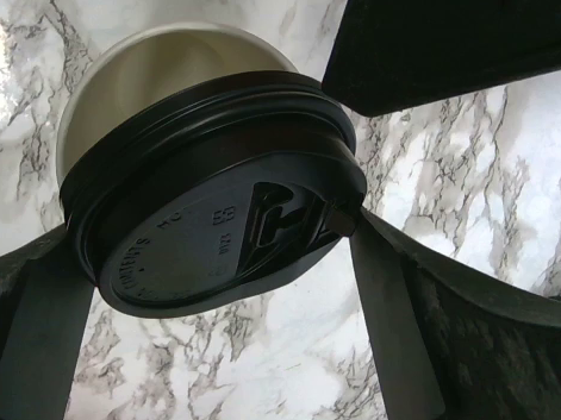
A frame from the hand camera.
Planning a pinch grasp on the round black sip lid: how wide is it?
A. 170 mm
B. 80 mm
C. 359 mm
B
